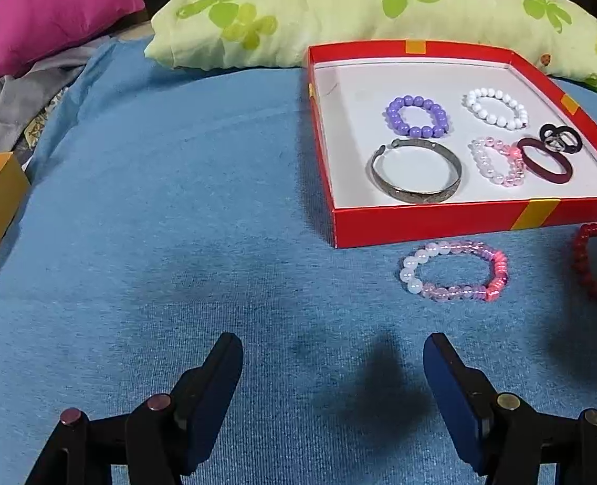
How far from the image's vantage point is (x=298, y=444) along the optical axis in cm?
12.3

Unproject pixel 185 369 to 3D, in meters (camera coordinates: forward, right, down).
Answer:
(0.148, -0.059, 0.063)

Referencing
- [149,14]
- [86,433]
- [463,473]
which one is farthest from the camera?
[149,14]

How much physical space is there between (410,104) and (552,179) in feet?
0.451

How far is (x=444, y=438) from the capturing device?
113 mm

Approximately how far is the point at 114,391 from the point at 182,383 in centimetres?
9.9

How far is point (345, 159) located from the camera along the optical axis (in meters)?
0.224

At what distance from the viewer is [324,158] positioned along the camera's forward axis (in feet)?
0.650

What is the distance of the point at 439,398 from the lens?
88 millimetres

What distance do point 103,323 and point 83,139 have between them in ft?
0.987

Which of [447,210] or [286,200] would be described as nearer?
[447,210]

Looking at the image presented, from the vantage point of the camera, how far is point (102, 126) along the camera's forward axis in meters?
0.351

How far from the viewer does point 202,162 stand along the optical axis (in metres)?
0.251

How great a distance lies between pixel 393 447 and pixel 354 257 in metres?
0.101

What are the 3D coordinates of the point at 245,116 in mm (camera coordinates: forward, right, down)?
(288, -52, -119)

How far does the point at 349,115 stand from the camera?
259mm

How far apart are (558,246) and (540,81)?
241 mm

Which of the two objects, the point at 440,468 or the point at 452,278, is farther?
the point at 452,278

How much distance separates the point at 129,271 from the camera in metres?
0.192

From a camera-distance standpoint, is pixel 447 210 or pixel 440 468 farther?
pixel 447 210

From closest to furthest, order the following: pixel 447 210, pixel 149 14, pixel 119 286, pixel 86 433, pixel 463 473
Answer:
pixel 86 433
pixel 463 473
pixel 447 210
pixel 119 286
pixel 149 14

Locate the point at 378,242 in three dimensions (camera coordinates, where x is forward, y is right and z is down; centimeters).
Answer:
(17.7, 4.5, 0.0)

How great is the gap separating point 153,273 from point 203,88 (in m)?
0.267
